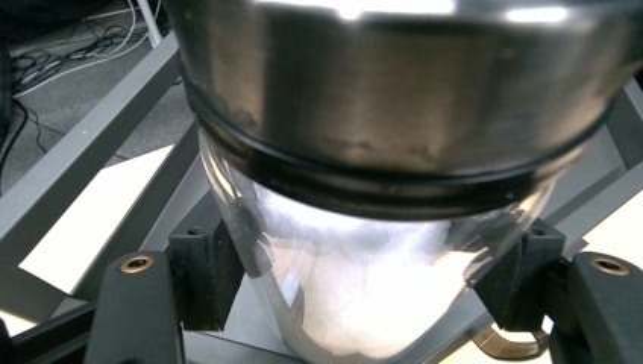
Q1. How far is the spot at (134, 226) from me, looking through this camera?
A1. The spot at (134, 226) sits about 155 millimeters away.

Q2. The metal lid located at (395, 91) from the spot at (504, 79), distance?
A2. I get 12 millimeters.

